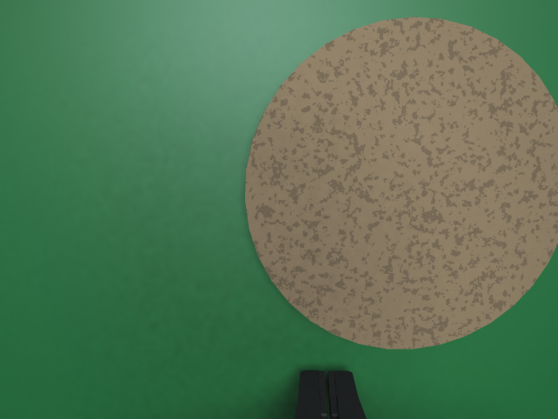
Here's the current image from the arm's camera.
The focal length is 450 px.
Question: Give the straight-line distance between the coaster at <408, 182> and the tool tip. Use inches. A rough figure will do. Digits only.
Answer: 3

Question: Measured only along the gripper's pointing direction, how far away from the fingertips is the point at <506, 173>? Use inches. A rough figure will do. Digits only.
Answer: 1

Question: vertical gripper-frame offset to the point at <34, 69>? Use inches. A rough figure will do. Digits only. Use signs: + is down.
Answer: -4

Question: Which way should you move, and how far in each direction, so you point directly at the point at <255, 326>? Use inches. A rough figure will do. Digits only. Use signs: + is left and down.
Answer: [1, -1]

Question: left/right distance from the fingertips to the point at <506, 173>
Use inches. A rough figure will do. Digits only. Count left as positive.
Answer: -2

